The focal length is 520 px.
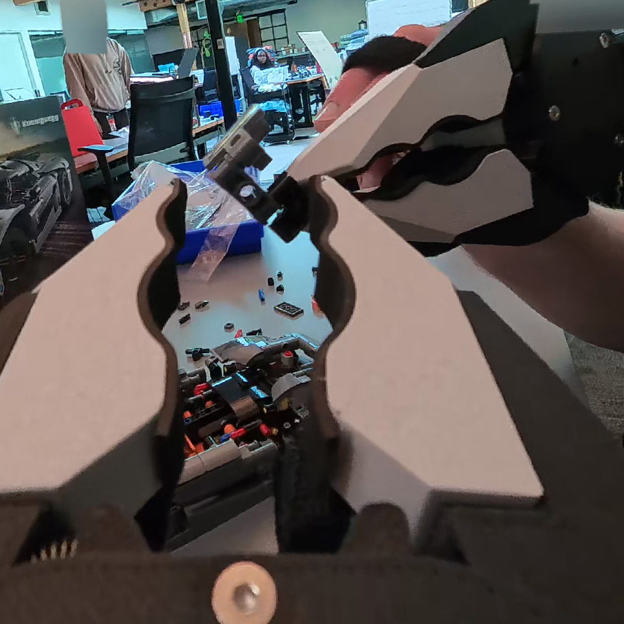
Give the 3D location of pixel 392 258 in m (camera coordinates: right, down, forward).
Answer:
(0.015, -0.011, 0.103)

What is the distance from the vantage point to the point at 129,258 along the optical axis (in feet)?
0.32

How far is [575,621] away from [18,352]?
77 mm

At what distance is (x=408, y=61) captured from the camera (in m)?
0.19

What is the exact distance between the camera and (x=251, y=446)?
342 mm

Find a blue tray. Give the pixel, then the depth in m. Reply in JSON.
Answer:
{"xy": [225, 233], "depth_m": 0.693}

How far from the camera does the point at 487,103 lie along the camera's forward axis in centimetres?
18.1

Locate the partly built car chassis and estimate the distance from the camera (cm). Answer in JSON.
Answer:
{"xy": [246, 388], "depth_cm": 38.6}

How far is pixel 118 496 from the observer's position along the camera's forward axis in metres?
0.07

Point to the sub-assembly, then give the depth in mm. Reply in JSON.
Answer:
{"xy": [240, 153], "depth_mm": 143}

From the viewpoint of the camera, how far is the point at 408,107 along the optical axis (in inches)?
6.49

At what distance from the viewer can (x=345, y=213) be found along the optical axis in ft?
0.38

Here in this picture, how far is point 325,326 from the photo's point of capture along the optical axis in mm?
539

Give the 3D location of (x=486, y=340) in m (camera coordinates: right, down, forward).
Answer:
(0.027, 0.004, 0.088)
